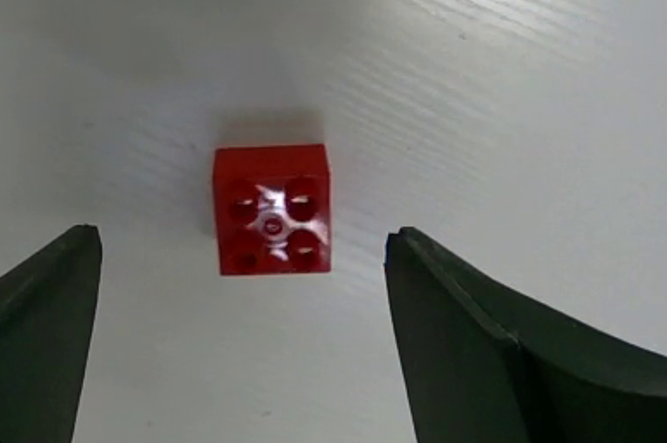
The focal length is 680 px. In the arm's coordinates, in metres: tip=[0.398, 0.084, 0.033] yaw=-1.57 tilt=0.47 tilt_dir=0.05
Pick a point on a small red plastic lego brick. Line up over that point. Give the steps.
Small red plastic lego brick: pixel (269, 189)
Going straight down, the gripper lands at: (244, 174)
Error right in the picture ≈ 0.007 m
Error up in the picture ≈ -0.004 m
Picture right, in the arm's axes = (cos(yaw), sin(yaw)) = (cos(-1.57), sin(-1.57)) = (0.001, -1.000)
Picture up, in the arm's axes = (-sin(yaw), cos(yaw)) = (1.000, 0.001)
Move = error right * picture right + error up * picture up = 0.007 * (0.001, -1.000) + (-0.004) * (1.000, 0.001) = (-0.004, -0.007) m
New position = tip + move = (0.398, 0.084) + (-0.004, -0.007) = (0.394, 0.077) m
Distance to move = sqrt((-0.004)^2 + (-0.007)^2) = 0.008 m
Lined up before the move (within 0.02 m)? 0.008 < 0.02, so yes
